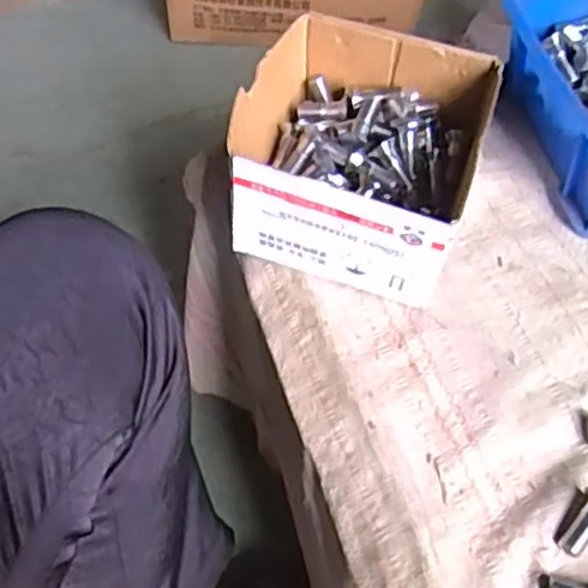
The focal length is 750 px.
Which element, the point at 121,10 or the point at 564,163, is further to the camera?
the point at 121,10

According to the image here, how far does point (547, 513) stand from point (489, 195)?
22.3cm

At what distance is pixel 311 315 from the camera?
1.493ft

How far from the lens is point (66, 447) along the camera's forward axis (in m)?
0.359

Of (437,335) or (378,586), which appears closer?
(378,586)

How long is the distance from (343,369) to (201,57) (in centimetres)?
76.9

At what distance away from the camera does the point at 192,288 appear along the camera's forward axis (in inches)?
24.53

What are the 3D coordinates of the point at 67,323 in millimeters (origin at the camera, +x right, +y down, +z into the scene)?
(-110, 14, 360)

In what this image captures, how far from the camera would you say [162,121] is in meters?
1.006

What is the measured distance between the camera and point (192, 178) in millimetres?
620

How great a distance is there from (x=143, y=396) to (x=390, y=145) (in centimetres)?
21.8

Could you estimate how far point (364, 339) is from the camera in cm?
45.0

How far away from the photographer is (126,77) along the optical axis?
1.058 metres

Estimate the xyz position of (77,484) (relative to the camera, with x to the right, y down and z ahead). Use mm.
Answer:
(-107, 93, 366)

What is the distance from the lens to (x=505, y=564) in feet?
1.233

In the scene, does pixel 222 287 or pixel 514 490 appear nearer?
pixel 514 490

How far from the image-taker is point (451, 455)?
41.0 centimetres

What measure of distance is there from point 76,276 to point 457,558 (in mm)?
236

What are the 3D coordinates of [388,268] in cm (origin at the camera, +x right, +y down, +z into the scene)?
(5.5, -1.5, 43.9)

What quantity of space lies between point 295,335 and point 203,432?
1.049 ft

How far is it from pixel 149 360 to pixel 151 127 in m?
0.671

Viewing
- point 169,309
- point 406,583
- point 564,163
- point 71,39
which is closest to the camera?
point 406,583

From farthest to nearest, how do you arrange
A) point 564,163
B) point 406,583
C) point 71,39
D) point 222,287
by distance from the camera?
point 71,39
point 222,287
point 564,163
point 406,583
